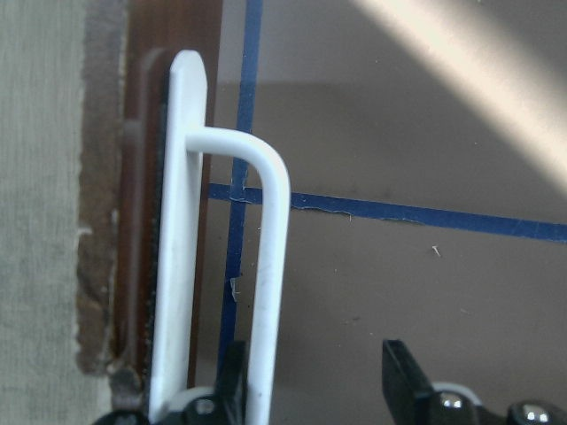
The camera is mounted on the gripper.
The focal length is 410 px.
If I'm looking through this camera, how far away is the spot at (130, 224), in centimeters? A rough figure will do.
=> approximately 10cm
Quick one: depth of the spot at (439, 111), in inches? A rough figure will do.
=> approximately 9in
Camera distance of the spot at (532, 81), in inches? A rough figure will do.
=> approximately 9in
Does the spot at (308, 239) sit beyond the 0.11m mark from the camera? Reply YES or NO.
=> YES
